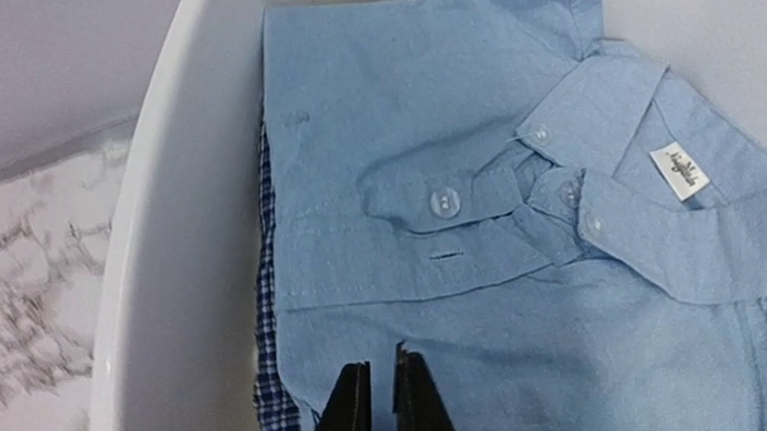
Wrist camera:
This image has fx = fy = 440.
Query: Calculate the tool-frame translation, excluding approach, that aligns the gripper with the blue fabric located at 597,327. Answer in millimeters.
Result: Right: 81 mm, then down: 24 mm.
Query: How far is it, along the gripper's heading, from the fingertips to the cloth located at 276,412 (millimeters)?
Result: About 12 mm.
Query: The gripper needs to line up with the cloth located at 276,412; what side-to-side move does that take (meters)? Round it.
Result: Left: 0.03 m.
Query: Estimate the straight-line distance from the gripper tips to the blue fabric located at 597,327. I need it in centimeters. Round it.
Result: About 9 cm.
